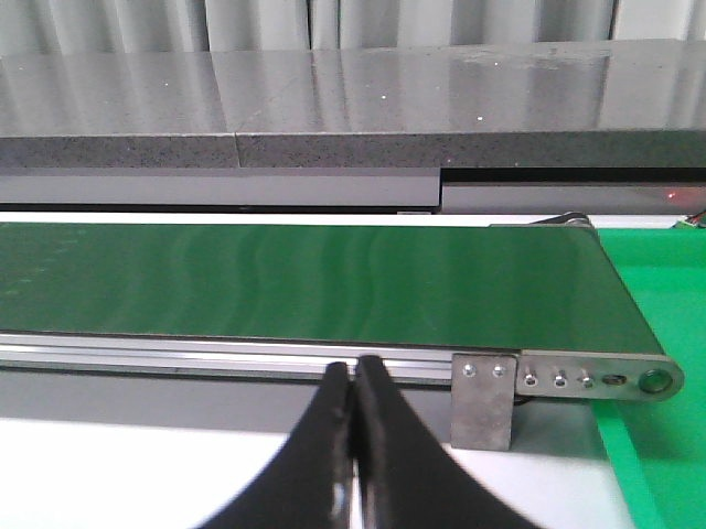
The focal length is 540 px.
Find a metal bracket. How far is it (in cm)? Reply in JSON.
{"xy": [481, 377], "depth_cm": 28.4}
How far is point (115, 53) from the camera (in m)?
1.040
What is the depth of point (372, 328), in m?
0.304
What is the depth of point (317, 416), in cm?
8.9
